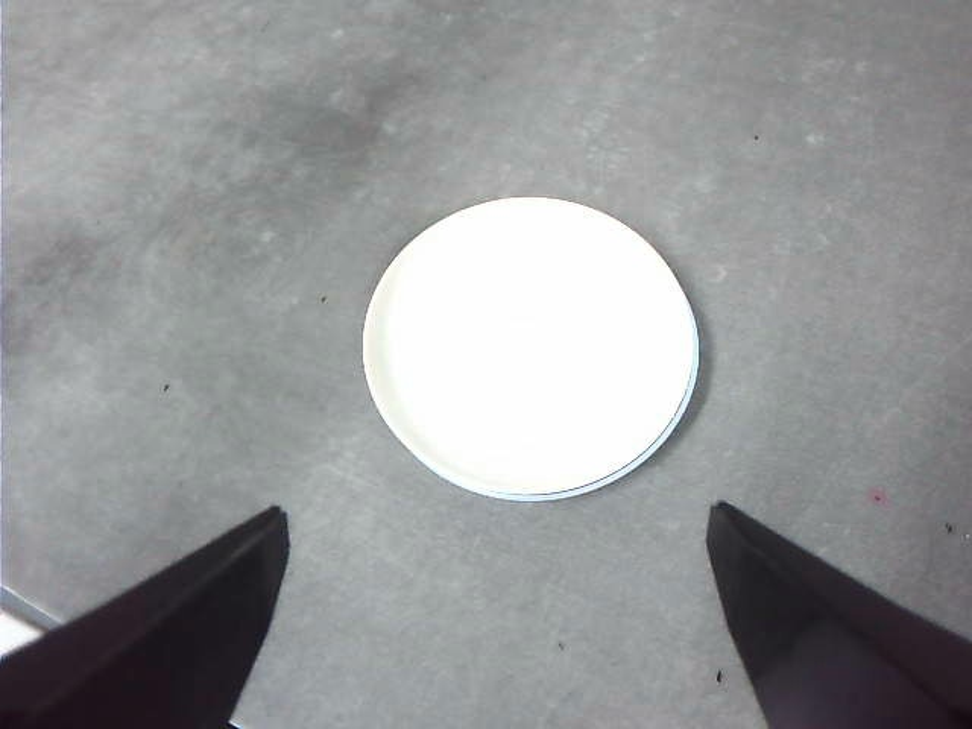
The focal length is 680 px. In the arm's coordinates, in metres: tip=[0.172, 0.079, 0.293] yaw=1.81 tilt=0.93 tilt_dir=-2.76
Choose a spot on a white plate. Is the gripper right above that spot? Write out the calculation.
White plate: at (530, 343)
Going straight down, the gripper lands at: (591, 693)
Error right in the picture: about -0.024 m
Error up in the picture: about 0.206 m
Picture right, in the arm's axes = (cos(yaw), sin(yaw)) = (cos(1.81), sin(1.81)) = (-0.237, 0.972)
Picture up, in the arm's axes = (-sin(yaw), cos(yaw)) = (-0.972, -0.237)
Move = error right * picture right + error up * picture up = -0.024 * (-0.237, 0.972) + 0.206 * (-0.972, -0.237) = (-0.195, -0.072) m
Goal = tip + move = (0.172, 0.079) + (-0.195, -0.072) = (-0.023, 0.007) m
Length of the move = sqrt((-0.195)^2 + (-0.072)^2) = 0.208 m
Lined up (within 0.02 m)? 0.208 >= 0.02, so no
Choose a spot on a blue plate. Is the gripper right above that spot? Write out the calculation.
Blue plate: at (687, 407)
Going straight down, the gripper lands at: (591, 693)
Error right in the picture: about 0.070 m
Error up in the picture: about 0.157 m
Picture right, in the arm's axes = (cos(yaw), sin(yaw)) = (cos(1.81), sin(1.81)) = (-0.237, 0.972)
Picture up, in the arm's axes = (-sin(yaw), cos(yaw)) = (-0.972, -0.237)
Move = error right * picture right + error up * picture up = 0.070 * (-0.237, 0.972) + 0.157 * (-0.972, -0.237) = (-0.169, 0.031) m
Goal = tip + move = (0.172, 0.079) + (-0.169, 0.031) = (0.003, 0.110) m
Length of the move = sqrt((-0.169)^2 + 0.031^2) = 0.172 m
Lined up (within 0.02 m)? 0.172 >= 0.02, so no
